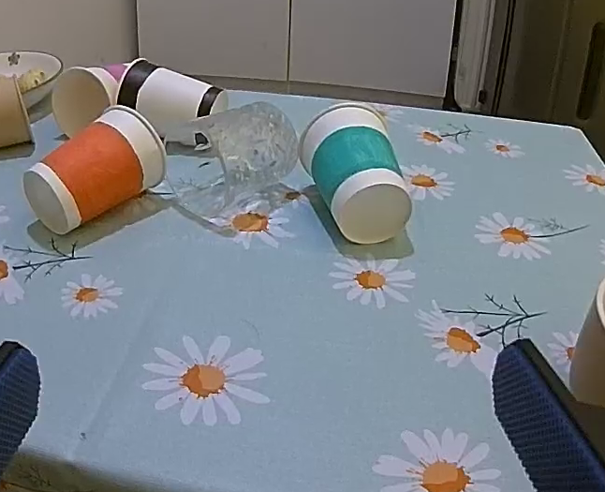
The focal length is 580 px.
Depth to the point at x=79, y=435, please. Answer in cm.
It's about 25.8 centimeters away.
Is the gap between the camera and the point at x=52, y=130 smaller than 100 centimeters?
Yes
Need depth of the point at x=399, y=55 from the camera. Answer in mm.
It's roughly 1698 millimeters from the lens.
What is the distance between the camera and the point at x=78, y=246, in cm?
Somewhere near 39.1 centimeters.
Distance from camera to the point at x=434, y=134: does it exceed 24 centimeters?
Yes
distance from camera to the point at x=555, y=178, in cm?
51.3 centimeters.
